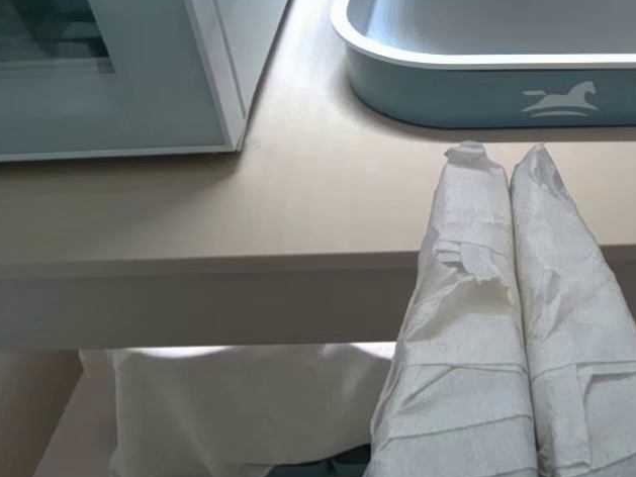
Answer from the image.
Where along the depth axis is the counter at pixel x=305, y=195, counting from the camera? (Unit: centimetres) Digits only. 46.2
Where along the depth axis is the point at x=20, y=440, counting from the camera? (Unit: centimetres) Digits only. 89.8
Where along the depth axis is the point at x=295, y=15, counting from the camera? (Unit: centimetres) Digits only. 67.9
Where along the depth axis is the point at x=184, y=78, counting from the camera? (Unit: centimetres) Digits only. 45.3
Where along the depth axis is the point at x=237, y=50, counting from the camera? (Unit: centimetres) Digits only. 49.9
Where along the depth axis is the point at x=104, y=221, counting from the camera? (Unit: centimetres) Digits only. 47.2
